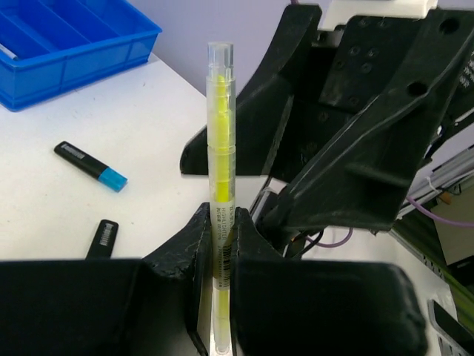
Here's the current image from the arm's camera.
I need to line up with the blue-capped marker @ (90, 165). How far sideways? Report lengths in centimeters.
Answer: Left: 20.3 centimeters.
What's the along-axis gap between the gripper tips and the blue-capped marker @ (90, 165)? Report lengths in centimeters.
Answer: Roughly 19.3 centimeters.
